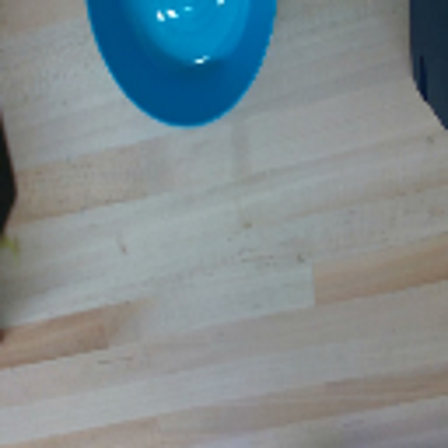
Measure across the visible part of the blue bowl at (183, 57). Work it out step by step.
True size ≈ 10.5 cm
Edge pixels: (106, 63), (260, 63)
Size in the image = 260 - 106 = 154 px
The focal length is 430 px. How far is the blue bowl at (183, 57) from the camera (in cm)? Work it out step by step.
Distance = focal length * true size / size in the image = 430 * 10.5 / 154 = 29.3 cm
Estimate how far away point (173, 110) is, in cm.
30.4
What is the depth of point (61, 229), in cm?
36.8
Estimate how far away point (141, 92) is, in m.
0.304
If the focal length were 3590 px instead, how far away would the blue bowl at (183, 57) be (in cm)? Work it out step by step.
Distance = focal length * true size / size in the image = 3590 * 10.5 / 154 = 244.8 cm
